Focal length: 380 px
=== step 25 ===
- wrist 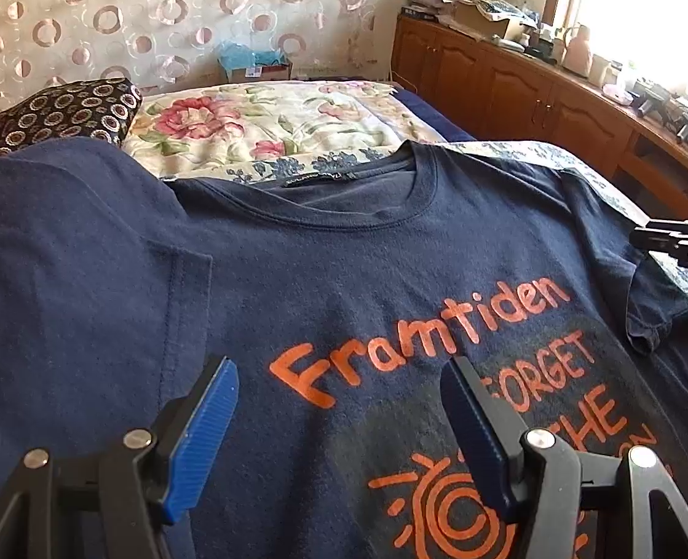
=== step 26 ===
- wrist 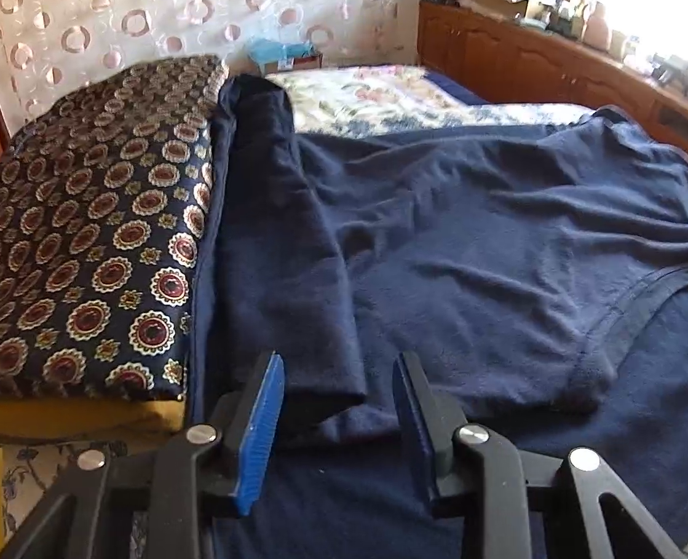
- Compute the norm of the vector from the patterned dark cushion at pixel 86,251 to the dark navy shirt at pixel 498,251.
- ~21.3 cm
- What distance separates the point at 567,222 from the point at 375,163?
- ~14.8 cm
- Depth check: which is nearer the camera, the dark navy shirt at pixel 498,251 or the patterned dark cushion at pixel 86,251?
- The patterned dark cushion
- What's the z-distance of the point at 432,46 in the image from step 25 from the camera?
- ~166.3 cm
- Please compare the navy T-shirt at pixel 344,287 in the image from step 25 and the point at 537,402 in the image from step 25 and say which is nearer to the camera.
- The point at 537,402 in the image from step 25
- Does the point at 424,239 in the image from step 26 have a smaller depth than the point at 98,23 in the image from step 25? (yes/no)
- Yes
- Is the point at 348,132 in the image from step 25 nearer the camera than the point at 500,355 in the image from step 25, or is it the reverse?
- The point at 500,355 in the image from step 25
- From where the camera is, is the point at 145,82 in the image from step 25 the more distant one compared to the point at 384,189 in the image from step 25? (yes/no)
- Yes
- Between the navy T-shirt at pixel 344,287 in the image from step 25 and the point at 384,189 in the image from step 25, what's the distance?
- ~10.9 cm
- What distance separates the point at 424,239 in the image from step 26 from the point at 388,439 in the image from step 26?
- ~12.1 cm
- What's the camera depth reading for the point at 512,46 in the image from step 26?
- ~134.4 cm
